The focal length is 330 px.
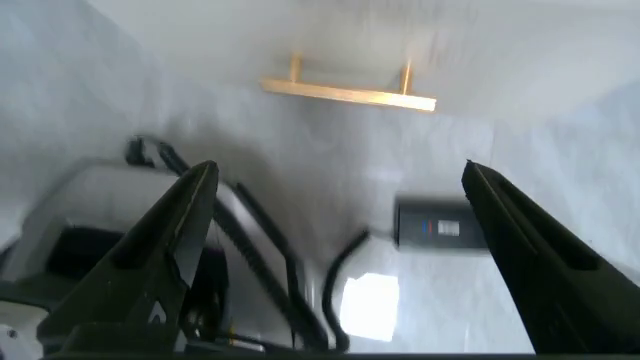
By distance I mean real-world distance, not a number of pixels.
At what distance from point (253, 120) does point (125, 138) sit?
12.69 inches

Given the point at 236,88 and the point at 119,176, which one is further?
the point at 236,88

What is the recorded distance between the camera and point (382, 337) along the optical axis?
788mm

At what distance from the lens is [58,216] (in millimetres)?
540

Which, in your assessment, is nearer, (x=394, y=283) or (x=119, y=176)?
(x=119, y=176)

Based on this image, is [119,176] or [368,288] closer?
[119,176]

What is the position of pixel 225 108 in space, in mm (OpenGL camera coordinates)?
(-223, 170, -776)

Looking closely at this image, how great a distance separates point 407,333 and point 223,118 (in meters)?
0.675

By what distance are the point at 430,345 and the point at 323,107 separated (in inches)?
24.30

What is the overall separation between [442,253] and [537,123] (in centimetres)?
34.9

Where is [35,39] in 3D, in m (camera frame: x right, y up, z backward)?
(-0.727, 0.361, -0.830)

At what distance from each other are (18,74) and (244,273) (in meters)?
0.841

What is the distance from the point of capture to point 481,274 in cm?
74.9

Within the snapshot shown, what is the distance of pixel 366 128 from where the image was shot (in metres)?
0.744

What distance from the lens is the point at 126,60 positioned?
0.808 meters

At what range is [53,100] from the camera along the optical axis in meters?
0.816

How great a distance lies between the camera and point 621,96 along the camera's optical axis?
2.289 ft

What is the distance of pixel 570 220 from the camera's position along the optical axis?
2.364 ft

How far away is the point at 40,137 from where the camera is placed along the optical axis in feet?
2.660

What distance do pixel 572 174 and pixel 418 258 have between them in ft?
1.242

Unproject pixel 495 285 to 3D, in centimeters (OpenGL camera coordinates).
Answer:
(40.3, -24.2, -75.0)
